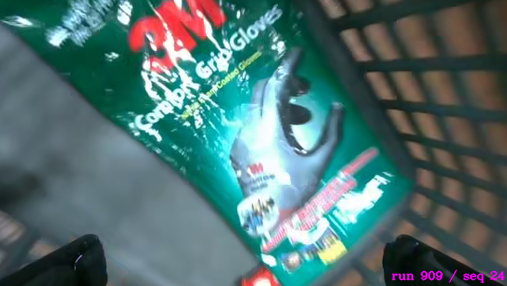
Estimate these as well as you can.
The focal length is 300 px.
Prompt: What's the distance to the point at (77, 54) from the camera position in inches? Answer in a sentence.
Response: That's 7.2 inches.

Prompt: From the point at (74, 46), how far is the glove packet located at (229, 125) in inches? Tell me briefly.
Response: Somewhere around 4.3 inches.

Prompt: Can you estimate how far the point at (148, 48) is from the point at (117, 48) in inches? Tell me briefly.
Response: 0.7 inches or so.

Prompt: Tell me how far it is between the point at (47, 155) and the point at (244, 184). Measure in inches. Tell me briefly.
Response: Around 5.3 inches, point to point.

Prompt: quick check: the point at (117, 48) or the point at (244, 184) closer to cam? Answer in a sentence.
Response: The nearer one is the point at (117, 48).

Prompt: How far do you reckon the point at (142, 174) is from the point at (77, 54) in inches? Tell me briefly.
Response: roughly 3.4 inches

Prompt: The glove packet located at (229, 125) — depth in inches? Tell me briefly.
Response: Approximately 8.5 inches.

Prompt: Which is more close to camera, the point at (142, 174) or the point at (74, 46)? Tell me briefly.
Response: The point at (74, 46).

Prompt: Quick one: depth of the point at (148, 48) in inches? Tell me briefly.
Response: 7.5 inches, roughly.

